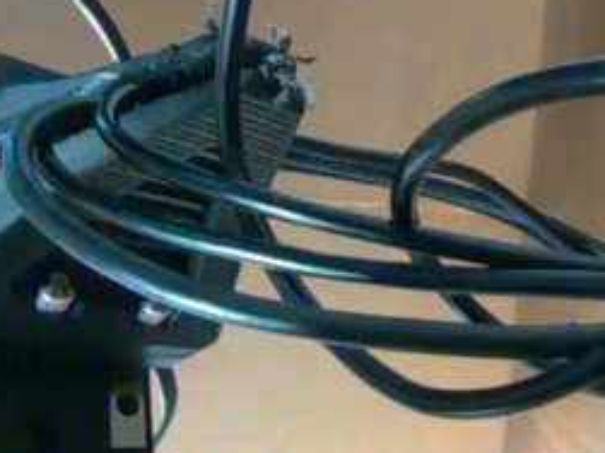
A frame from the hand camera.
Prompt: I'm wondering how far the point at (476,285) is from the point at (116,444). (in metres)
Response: 0.103

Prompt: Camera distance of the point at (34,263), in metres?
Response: 0.152

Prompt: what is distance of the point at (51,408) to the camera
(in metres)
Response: 0.172

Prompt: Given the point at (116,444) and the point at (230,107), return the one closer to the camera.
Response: point at (230,107)

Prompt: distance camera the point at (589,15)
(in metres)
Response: 0.755

